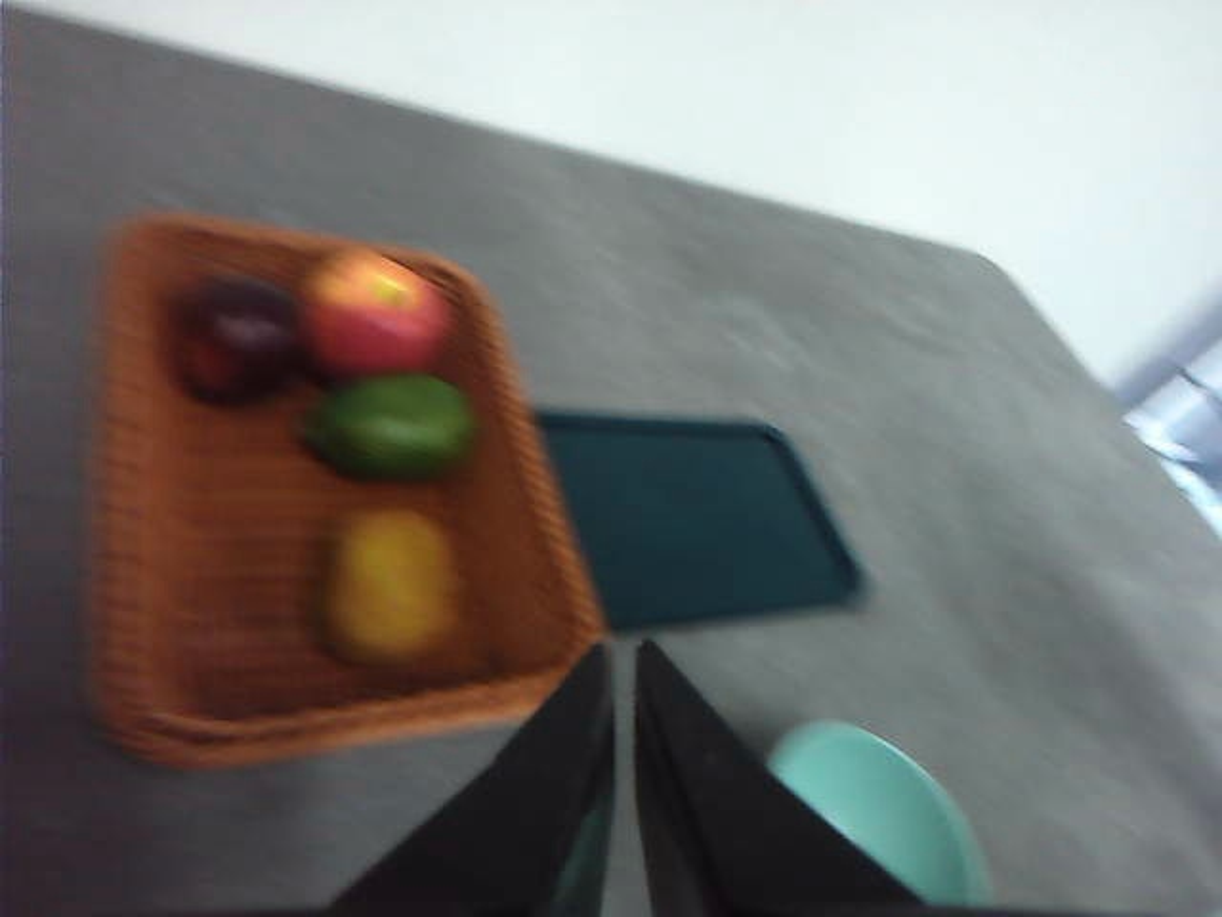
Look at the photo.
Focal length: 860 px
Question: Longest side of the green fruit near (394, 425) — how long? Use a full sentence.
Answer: The longest side of the green fruit near (394, 425) is approximately 82mm.

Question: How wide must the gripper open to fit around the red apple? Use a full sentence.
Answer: Edge to edge, the red apple spans 75mm.

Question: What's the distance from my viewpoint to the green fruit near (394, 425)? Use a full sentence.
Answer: From the viewpoint of this photo, the green fruit near (394, 425) is 428mm away.

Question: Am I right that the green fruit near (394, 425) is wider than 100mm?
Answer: no

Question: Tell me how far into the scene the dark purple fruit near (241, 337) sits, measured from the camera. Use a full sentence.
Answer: From the viewpoint of this photo, the dark purple fruit near (241, 337) is 413mm away.

